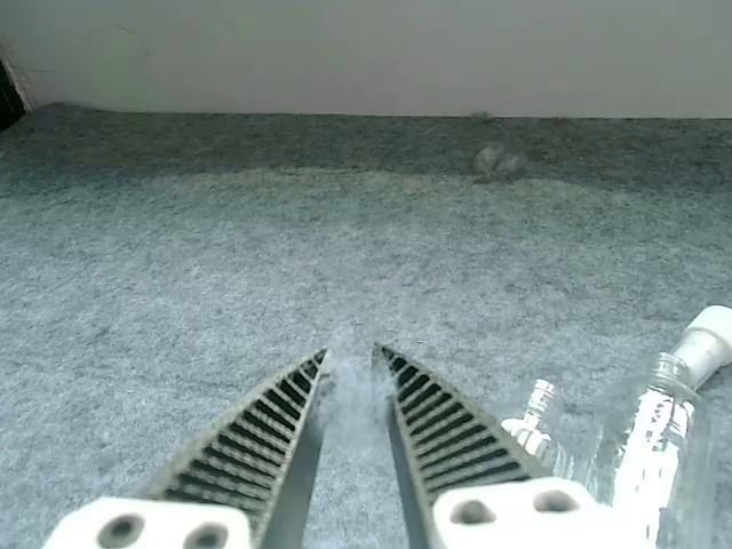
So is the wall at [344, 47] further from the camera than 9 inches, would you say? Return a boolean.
true
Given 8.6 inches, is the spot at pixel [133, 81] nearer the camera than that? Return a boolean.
false
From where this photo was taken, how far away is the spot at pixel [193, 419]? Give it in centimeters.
approximately 24.2 centimeters
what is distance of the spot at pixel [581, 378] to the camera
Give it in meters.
approximately 0.240 meters
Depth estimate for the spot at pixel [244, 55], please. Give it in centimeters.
approximately 45.2 centimeters
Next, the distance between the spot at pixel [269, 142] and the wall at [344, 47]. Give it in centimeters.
approximately 10.0 centimeters
